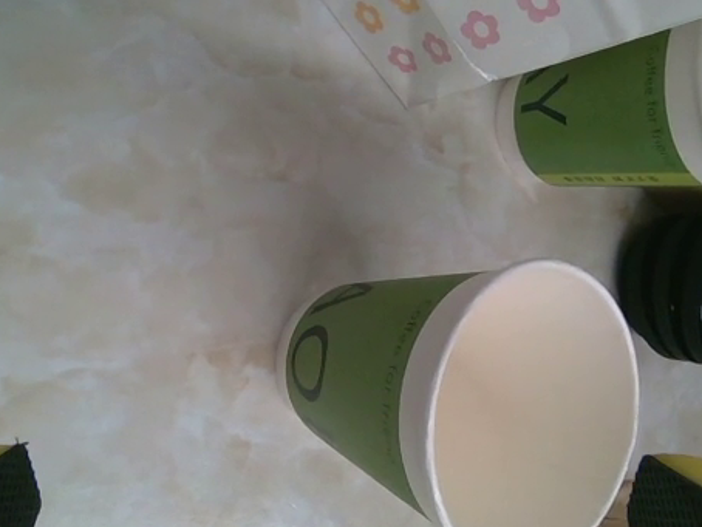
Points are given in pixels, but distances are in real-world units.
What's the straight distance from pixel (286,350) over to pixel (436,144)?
0.124 metres
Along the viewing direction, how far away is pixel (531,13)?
0.201 metres
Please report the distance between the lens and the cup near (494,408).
0.230 metres
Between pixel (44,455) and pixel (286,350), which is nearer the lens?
Pixel (44,455)
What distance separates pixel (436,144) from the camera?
0.293 metres
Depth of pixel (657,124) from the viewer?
0.237 metres
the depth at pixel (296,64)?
0.250 metres
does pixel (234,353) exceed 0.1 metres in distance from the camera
Yes
